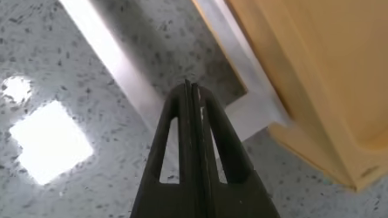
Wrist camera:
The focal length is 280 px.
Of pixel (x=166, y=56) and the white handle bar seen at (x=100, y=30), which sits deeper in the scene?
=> Pixel (x=166, y=56).
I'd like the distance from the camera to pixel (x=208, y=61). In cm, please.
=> 17 centimeters.
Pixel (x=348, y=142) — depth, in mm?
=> 108 millimeters.
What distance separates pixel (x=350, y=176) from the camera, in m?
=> 0.11 meters.
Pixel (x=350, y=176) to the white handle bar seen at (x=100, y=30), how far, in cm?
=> 12 centimeters.
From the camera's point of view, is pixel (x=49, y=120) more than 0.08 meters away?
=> Yes.
